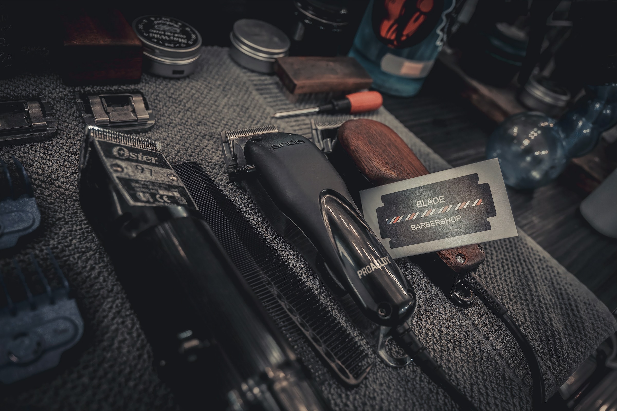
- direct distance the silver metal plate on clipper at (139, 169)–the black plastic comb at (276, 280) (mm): 94
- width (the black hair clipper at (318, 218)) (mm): 41
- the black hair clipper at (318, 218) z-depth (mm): 220
